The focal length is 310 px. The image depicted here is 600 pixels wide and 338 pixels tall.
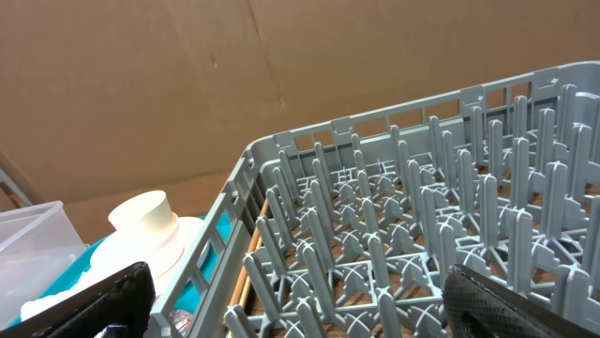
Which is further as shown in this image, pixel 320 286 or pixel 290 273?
pixel 290 273

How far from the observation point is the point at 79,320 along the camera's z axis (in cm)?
6.4

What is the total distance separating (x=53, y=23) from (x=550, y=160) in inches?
32.76

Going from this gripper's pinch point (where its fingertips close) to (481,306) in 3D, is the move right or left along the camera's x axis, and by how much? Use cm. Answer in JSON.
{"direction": "right", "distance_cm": 4.7}

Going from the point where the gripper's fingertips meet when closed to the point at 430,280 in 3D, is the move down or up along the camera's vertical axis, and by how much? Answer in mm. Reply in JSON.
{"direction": "down", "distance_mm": 67}

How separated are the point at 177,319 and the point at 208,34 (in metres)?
0.46

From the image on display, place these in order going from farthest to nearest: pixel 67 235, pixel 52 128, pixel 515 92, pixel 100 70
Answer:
pixel 52 128, pixel 100 70, pixel 67 235, pixel 515 92

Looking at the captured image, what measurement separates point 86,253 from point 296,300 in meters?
0.40

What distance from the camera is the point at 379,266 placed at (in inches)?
9.91

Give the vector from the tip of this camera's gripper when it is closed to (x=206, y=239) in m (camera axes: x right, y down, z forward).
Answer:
(-0.088, 0.035, 0.199)

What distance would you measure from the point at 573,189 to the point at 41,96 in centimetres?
92.7

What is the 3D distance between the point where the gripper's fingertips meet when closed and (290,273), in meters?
0.24

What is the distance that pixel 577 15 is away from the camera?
0.46 meters

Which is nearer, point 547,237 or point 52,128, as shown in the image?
point 547,237

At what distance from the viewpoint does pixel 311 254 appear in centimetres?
25.0

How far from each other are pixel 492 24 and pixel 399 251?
40.9cm

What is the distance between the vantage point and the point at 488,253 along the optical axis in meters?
0.29

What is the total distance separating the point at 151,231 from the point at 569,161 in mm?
476

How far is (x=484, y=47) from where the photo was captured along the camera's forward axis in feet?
1.64

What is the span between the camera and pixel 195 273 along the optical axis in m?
0.27

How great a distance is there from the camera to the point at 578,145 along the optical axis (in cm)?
28.5

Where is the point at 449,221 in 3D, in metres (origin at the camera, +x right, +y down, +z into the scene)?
(0.159, 0.056, 0.317)

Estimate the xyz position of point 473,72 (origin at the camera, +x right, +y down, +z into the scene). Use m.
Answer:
(0.303, -0.163, 0.518)

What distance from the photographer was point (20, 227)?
50.7cm

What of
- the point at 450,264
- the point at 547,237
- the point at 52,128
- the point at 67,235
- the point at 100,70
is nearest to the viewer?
the point at 450,264

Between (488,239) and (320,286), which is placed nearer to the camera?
(320,286)

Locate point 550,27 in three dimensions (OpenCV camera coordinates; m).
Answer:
(0.398, -0.220, 0.475)
